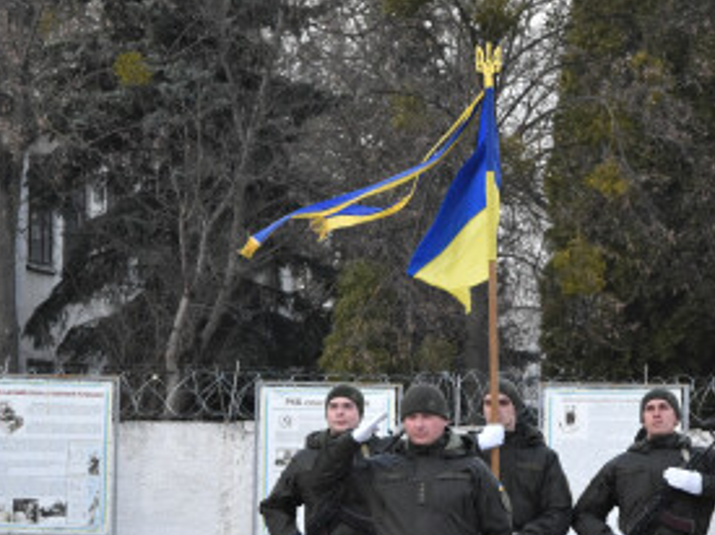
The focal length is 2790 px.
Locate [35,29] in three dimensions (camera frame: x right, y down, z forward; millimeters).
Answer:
(-4443, -3284, 38354)

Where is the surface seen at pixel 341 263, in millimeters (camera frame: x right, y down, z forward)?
(-241, -60, 43069)

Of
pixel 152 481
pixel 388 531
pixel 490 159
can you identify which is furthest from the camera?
pixel 152 481

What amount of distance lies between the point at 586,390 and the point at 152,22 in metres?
15.8

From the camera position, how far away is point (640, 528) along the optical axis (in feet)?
43.6

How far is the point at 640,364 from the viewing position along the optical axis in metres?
45.4

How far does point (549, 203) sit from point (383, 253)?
133 inches

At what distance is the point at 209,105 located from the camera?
42.5 m

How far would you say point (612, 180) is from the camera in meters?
36.3

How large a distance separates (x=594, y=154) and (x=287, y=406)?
9.60 meters

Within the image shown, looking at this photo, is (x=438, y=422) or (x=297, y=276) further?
(x=297, y=276)

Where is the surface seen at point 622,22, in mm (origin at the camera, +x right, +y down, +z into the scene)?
(3514, -3262, 37392)

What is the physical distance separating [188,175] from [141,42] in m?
2.15

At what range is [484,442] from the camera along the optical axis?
1312 centimetres

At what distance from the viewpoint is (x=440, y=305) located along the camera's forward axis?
3973cm

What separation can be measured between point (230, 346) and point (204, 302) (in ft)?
3.96

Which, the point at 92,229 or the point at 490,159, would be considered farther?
the point at 92,229

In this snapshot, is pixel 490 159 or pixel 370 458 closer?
pixel 370 458

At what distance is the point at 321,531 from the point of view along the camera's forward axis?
13.3 m

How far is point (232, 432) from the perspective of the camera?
29.3 m

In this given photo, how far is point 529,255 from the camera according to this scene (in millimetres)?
42175

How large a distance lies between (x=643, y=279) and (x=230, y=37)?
723 cm

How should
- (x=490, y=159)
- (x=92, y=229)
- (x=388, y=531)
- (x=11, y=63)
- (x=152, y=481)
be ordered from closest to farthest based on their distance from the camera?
(x=388, y=531) → (x=490, y=159) → (x=152, y=481) → (x=11, y=63) → (x=92, y=229)
